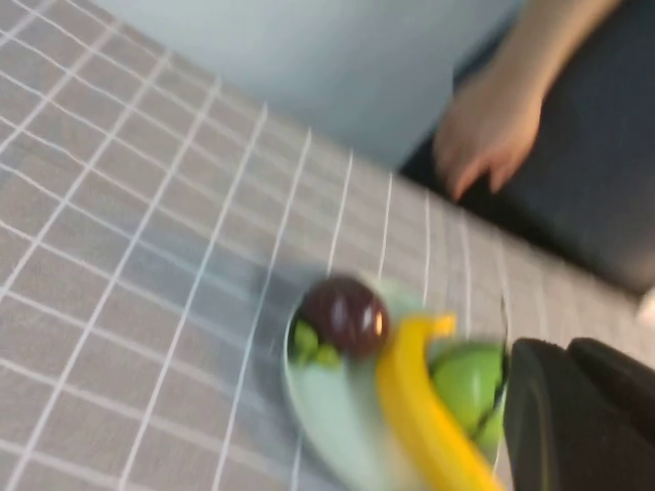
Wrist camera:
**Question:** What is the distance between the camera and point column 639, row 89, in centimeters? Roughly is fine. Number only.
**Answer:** 63

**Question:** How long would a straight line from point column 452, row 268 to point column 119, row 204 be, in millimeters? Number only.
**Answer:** 316

